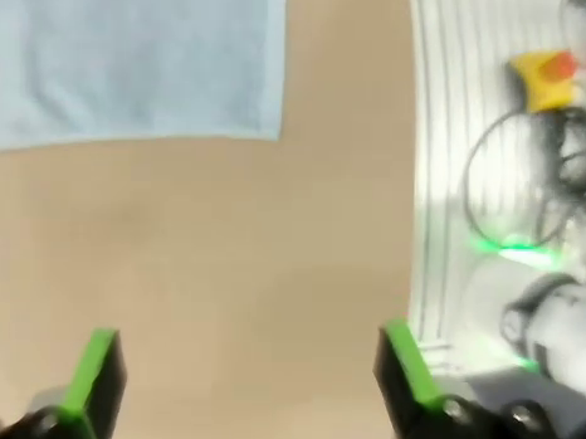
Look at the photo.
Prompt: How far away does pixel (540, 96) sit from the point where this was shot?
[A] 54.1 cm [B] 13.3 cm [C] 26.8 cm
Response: A

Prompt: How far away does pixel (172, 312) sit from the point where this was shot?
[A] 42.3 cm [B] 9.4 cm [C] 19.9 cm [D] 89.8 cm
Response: A

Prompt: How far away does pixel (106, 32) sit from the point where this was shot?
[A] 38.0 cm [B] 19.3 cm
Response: A

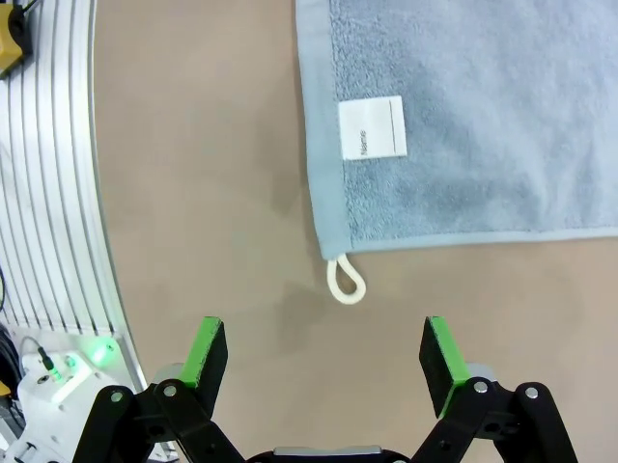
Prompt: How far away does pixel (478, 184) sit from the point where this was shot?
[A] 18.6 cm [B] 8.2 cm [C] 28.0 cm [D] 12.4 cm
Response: A

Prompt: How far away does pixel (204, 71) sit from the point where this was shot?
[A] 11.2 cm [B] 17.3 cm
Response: B

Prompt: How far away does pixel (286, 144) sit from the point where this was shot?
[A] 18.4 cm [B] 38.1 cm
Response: A

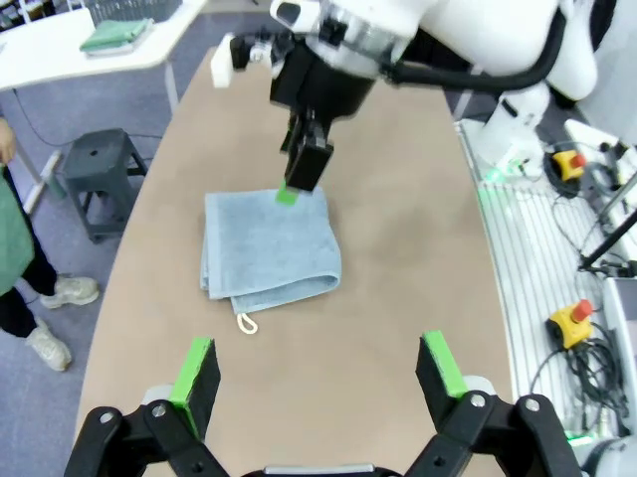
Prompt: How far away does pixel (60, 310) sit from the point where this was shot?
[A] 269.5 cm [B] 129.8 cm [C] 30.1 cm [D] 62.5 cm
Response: B

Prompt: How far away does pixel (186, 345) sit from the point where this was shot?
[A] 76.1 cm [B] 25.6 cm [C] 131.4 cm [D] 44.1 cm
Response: D

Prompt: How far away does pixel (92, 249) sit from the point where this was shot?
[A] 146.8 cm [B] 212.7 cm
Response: A

